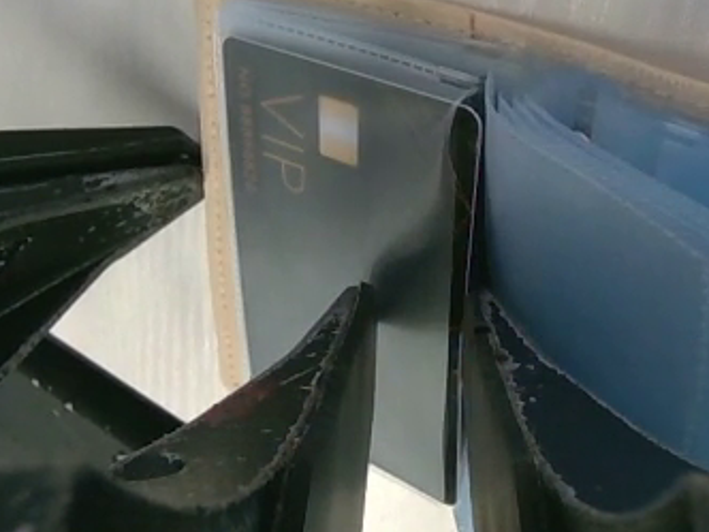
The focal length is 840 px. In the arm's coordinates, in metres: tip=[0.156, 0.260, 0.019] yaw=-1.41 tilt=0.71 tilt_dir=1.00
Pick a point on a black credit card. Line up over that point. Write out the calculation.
Black credit card: pixel (351, 165)
Where the gripper would land: (418, 302)
Offset right in the picture ~ -0.012 m
Offset up in the picture ~ 0.025 m
Picture right, in the arm's axes = (cos(yaw), sin(yaw)) = (cos(-1.41), sin(-1.41)) = (0.160, -0.987)
Picture up, in the arm's axes = (-sin(yaw), cos(yaw)) = (0.987, 0.160)
Move = offset right * picture right + offset up * picture up = -0.012 * (0.160, -0.987) + 0.025 * (0.987, 0.160) = (0.023, 0.016) m
New position = tip + move = (0.156, 0.260) + (0.023, 0.016) = (0.179, 0.276) m
Length of the move = sqrt(0.023**2 + 0.016**2) = 0.028 m
Lined up to begin with (within 0.02 m)? 0.028 >= 0.02, so no
